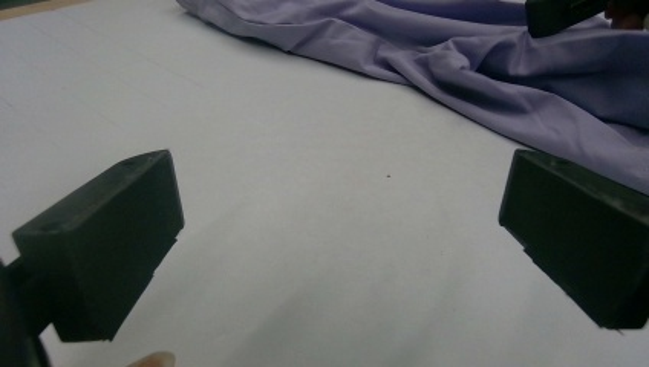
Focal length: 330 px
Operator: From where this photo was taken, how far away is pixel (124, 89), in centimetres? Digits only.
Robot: 22.4
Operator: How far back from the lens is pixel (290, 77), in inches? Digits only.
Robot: 9.7
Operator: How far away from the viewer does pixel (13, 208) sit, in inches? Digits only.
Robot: 5.8
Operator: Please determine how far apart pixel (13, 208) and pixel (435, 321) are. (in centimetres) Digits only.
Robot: 18.7
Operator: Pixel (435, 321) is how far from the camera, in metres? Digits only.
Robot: 0.122
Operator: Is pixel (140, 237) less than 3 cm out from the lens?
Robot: nope
